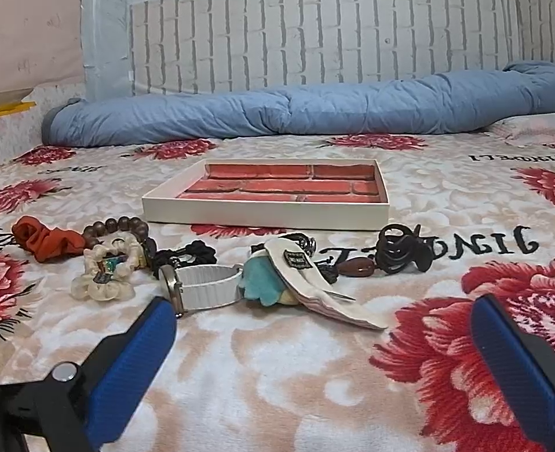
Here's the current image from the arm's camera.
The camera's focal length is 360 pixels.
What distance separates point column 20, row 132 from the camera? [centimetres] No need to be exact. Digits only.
108
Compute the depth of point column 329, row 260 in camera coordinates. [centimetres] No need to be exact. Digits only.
35
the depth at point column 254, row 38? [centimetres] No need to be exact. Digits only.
138
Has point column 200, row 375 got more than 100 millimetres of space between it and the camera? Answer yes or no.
Yes
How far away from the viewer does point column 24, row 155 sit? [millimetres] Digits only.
1063
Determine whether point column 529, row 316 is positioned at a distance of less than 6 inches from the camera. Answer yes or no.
No
